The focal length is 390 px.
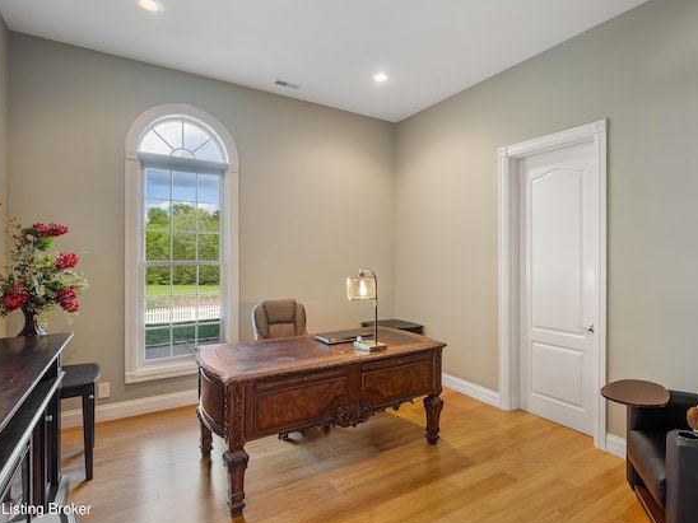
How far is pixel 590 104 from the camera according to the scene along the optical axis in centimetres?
299

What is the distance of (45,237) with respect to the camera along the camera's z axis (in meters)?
2.61

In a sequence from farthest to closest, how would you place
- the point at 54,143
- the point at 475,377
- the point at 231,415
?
1. the point at 475,377
2. the point at 54,143
3. the point at 231,415

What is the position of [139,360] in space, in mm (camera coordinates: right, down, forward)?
(-1916, 911, 3632)

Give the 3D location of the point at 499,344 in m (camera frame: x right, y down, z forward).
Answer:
(1.46, 0.80, 3.73)

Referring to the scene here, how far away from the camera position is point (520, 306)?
3699mm

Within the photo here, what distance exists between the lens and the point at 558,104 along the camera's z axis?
10.6ft

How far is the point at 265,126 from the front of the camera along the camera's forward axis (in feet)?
13.8

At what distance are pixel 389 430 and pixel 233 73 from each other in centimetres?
357

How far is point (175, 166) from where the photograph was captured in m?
3.81

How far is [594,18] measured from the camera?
9.32ft

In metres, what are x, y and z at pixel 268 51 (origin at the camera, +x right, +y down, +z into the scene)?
(-0.69, -1.81, 3.38)

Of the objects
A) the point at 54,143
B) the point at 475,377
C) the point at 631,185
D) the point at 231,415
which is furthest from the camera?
the point at 475,377

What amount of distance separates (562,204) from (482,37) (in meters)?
1.53

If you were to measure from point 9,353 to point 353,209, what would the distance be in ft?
11.3

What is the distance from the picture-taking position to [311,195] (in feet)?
14.7

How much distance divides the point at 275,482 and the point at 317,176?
314 cm

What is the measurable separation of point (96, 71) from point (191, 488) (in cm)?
342

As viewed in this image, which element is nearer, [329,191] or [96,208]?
[96,208]

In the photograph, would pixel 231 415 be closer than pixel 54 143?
Yes

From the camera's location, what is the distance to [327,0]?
2708mm

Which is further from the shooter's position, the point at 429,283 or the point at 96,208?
the point at 429,283

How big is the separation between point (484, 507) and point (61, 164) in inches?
159
